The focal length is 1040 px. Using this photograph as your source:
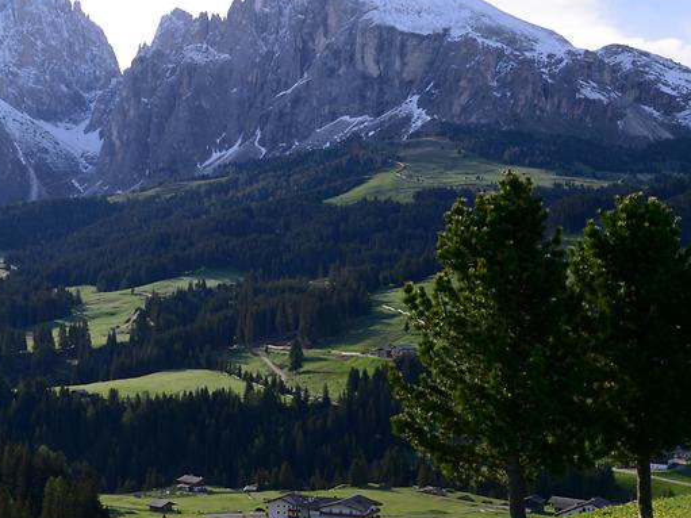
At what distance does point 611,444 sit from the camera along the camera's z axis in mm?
41921

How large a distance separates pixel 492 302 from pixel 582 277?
16.7 feet

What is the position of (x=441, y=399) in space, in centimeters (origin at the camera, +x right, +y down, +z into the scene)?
(375, 555, 4167)

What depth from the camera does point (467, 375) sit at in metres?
41.0

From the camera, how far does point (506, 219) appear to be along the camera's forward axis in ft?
133

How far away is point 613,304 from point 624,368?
2479 mm

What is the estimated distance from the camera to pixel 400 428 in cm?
4172

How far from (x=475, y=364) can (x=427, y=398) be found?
2492 millimetres

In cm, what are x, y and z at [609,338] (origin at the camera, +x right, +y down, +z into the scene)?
(1014, 308, 4153)

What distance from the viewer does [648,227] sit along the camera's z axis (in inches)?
1639

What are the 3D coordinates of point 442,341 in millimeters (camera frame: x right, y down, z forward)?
(3785, 3238, 41454)

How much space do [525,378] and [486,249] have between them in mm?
5020

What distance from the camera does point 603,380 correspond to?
4173 cm

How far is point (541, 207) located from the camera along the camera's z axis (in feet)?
136

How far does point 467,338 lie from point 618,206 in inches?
348

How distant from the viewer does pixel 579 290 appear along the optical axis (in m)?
43.0

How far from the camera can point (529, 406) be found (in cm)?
3981

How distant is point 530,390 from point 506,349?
175cm
